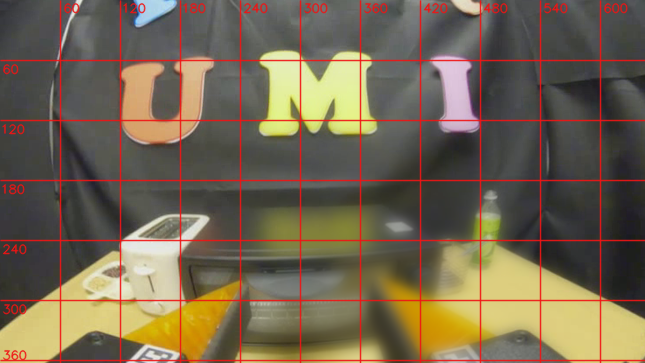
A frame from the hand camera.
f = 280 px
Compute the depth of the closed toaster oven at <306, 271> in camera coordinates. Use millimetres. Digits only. 298
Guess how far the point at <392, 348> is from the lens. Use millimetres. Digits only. 93
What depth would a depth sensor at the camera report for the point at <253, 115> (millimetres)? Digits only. 741
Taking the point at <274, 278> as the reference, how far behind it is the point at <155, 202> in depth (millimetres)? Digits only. 406
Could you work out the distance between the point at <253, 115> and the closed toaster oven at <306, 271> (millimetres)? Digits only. 573
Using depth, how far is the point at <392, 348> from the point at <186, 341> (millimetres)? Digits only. 82
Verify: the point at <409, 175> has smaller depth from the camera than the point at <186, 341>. no
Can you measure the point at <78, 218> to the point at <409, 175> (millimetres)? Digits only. 1059
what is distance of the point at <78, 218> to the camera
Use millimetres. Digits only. 640
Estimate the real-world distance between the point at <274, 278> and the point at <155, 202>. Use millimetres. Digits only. 587
